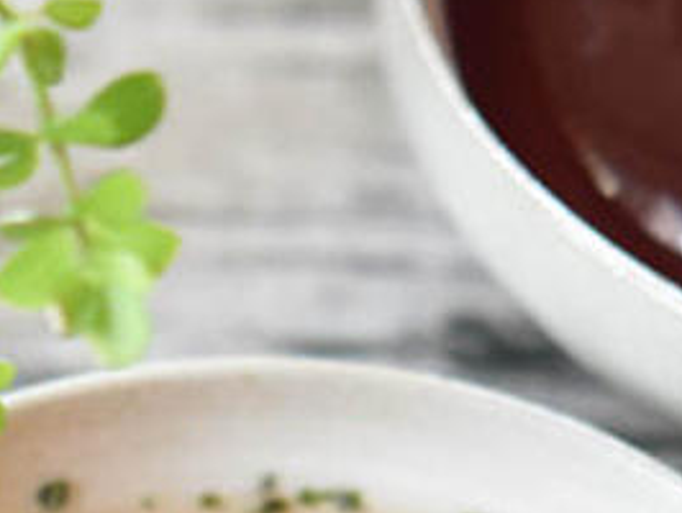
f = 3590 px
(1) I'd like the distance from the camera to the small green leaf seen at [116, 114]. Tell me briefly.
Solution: Looks like 13.1 inches.
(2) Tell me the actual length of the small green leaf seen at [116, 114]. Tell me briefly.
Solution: My estimate is 0.4 inches.
